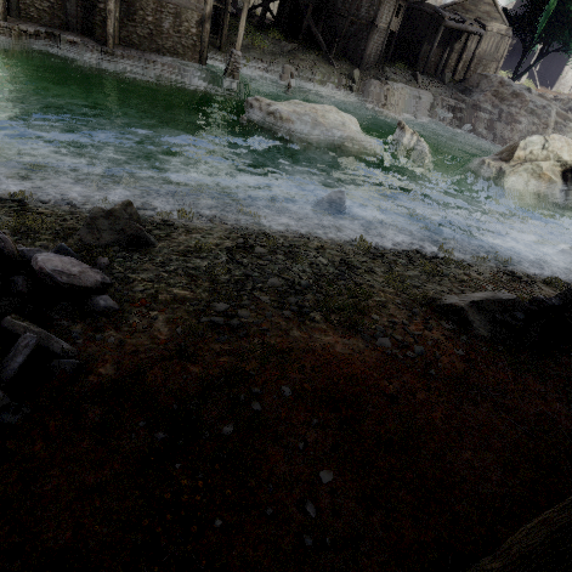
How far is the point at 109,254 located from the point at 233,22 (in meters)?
33.1

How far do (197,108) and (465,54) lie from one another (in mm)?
32416

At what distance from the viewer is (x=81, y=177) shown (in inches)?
378

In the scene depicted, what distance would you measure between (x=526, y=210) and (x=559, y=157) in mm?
2814

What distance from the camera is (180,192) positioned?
991cm

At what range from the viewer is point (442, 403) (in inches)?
168

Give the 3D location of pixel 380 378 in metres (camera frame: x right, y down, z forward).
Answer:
(1.06, 1.02, 4.46)

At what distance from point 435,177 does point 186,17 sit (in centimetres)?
1690

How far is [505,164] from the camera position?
58.1ft

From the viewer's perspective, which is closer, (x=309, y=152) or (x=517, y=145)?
(x=309, y=152)

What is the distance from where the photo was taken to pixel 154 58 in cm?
2068

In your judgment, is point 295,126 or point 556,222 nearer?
point 295,126

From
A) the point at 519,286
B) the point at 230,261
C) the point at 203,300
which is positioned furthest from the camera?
the point at 519,286

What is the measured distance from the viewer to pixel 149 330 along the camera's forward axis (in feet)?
15.0

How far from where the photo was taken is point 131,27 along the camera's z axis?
68.7 ft

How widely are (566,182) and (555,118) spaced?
2318cm

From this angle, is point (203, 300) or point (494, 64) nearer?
point (203, 300)

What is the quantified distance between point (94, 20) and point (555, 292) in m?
25.0

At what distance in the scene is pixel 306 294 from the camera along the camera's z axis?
20.2ft

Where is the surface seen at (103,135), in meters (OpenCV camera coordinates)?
(-6.43, -5.34, 13.36)

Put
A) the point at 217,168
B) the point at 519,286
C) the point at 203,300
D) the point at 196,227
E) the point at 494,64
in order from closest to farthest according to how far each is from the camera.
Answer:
the point at 203,300 < the point at 196,227 < the point at 519,286 < the point at 217,168 < the point at 494,64

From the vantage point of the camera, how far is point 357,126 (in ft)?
61.0

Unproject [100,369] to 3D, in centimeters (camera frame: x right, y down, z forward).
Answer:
(-178, 78, 384)
